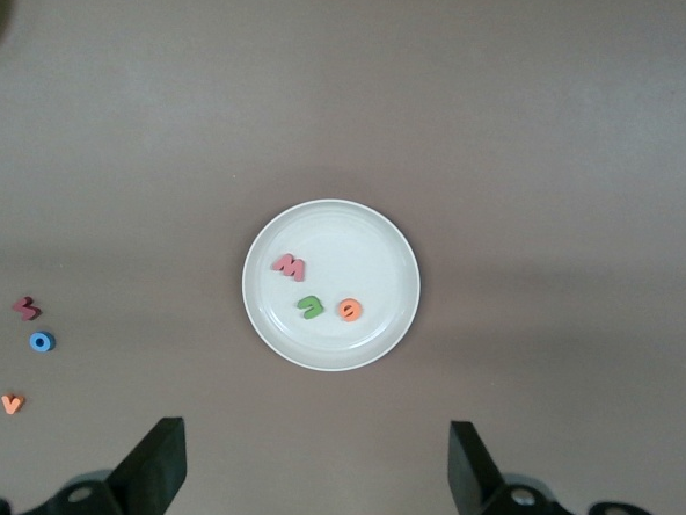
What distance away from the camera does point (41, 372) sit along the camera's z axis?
1.863 ft

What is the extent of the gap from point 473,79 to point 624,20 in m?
0.16

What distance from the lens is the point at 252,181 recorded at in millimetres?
509

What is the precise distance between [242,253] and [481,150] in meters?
0.29

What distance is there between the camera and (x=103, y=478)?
4.46 inches

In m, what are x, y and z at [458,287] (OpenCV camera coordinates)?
(0.134, 0.034, 0.519)

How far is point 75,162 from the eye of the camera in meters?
0.52

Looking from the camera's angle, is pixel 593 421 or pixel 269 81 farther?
pixel 593 421

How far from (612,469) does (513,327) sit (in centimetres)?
23.4

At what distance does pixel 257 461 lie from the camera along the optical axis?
0.58 metres

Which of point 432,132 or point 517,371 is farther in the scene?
point 517,371

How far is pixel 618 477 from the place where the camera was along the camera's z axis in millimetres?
554

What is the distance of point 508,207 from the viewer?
1.640ft

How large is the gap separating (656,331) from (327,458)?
16.93 inches

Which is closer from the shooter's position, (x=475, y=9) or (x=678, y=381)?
(x=475, y=9)

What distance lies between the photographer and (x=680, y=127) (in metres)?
0.47

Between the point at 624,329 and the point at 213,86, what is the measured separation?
0.55 m

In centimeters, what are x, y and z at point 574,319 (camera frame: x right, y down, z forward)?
(27.2, 7.3, 51.9)

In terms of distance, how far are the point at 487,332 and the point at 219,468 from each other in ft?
1.27

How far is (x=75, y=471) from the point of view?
594 millimetres

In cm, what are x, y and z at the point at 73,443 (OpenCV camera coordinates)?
(-35.5, 24.5, 58.6)
